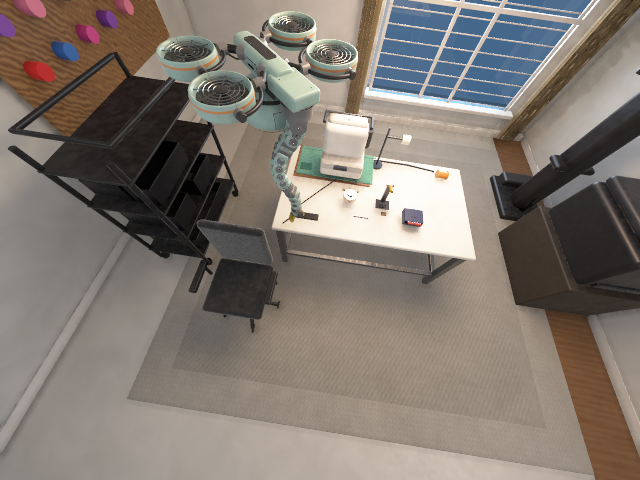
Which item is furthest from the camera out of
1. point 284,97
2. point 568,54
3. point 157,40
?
point 568,54

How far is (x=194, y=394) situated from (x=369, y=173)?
2.312 meters

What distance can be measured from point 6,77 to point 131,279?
5.230 feet

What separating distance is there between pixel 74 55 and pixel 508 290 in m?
4.145

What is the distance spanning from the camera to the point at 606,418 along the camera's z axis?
1934 mm

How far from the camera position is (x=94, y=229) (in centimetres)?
205.0

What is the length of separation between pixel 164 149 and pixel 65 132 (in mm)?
715

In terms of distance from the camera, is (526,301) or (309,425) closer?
(309,425)

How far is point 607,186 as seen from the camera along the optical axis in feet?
5.874

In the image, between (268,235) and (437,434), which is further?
(268,235)

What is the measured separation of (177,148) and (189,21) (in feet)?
8.017

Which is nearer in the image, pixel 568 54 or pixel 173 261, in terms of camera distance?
pixel 173 261

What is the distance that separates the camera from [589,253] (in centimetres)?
178.7

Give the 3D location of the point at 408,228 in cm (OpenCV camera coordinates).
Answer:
(69.5, -9.0, 180.9)

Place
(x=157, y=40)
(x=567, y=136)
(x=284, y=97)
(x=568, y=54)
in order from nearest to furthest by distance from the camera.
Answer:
(x=284, y=97), (x=157, y=40), (x=568, y=54), (x=567, y=136)

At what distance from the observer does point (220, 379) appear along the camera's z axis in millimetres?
1889

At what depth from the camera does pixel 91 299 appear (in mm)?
2102

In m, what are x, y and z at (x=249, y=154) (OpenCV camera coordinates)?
(-0.932, -1.130, 3.046)

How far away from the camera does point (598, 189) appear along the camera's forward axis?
1799 mm

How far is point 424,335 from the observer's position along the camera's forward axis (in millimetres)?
2142

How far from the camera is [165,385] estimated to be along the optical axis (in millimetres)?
1848

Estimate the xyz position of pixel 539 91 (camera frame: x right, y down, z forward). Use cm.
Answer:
(270.5, -183.0, 284.0)

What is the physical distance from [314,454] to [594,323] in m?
2.884
